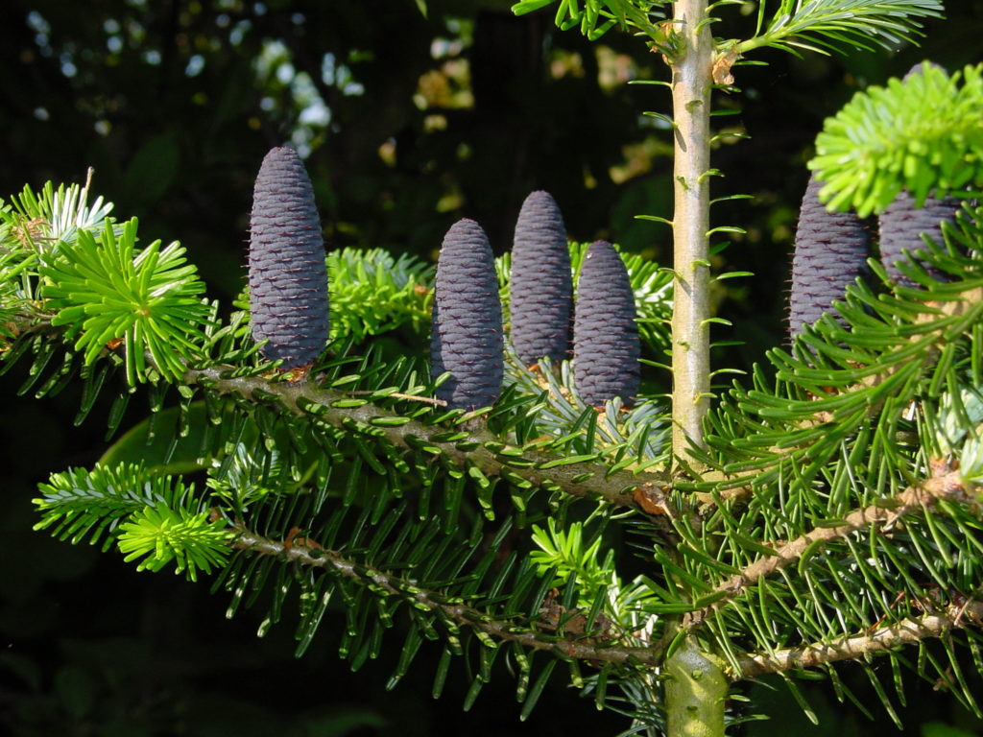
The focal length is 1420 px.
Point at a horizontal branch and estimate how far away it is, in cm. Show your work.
Location: (451, 450)
Edges: (188, 371), (667, 482)
Size in pixels = sqrt((667 - 188)**2 + (482 - 371)**2) = 492 px
Real size ~ 21.6 cm
Depth = focal length * real size / size in pixels = 1420 * 21.6 / 492 = 62.3 cm
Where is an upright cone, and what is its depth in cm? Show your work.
Location: (286, 263)
Edges: (280, 148), (294, 368)
Size in pixels = sqrt((294 - 280)**2 + (368 - 148)**2) = 220 px
Real size ~ 9.4 cm
Depth = focal length * real size / size in pixels = 1420 * 9.4 / 220 = 60.7 cm
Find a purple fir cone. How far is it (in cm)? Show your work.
Location: (913, 222)
Edges: (905, 285), (931, 63)
Size in pixels = sqrt((931 - 905)**2 + (285 - 63)**2) = 224 px
Real size ~ 8.3 cm
Depth = focal length * real size / size in pixels = 1420 * 8.3 / 224 = 52.6 cm
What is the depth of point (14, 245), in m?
0.616
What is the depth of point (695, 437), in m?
0.638
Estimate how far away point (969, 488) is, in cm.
53.6
